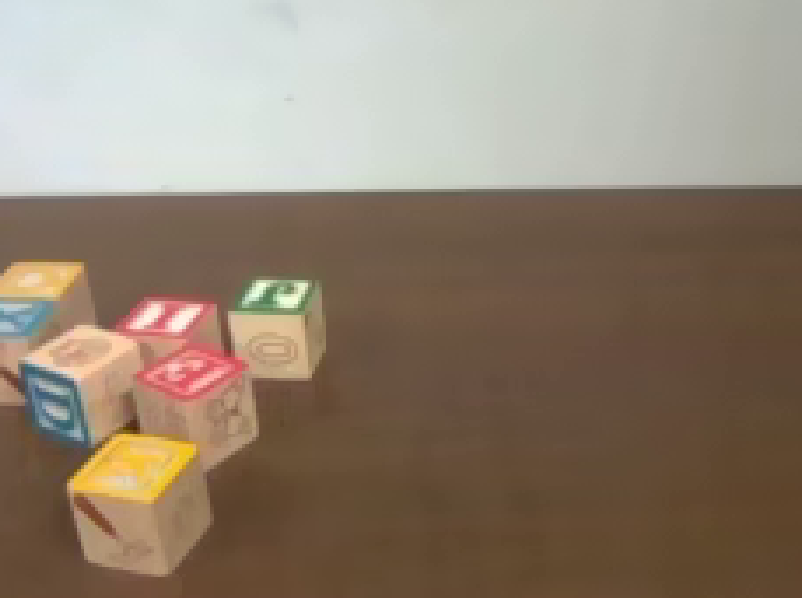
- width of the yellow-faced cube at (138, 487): 1.6 in
